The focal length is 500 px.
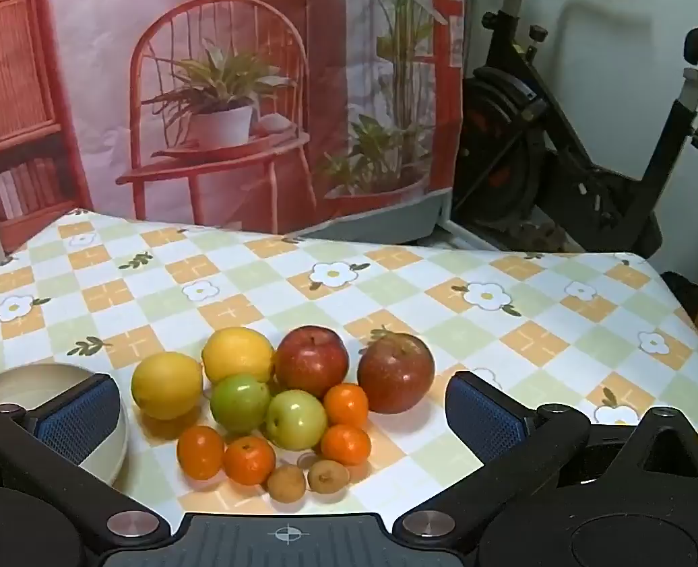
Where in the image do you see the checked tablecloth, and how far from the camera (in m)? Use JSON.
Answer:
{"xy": [542, 327], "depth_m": 0.509}

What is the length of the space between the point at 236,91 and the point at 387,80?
0.415m

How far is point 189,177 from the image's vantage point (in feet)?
3.419

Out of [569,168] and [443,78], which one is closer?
[569,168]

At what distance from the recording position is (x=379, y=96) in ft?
4.017

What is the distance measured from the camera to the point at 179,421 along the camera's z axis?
1.306 feet

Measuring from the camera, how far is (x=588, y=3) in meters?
1.244

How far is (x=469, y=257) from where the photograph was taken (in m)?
0.631

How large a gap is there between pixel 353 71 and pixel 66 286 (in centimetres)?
86.8

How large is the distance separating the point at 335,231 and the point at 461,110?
52.2cm

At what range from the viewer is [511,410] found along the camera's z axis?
104 millimetres

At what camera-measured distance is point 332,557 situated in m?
0.054

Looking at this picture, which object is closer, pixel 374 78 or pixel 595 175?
pixel 595 175

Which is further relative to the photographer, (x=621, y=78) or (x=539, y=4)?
(x=539, y=4)

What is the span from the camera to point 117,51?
0.817 m

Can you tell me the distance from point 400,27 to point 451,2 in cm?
19.7

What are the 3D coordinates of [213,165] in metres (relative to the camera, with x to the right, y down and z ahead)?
(-0.296, -0.261, 1.059)

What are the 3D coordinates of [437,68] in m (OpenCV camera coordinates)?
(0.255, -0.581, 1.275)
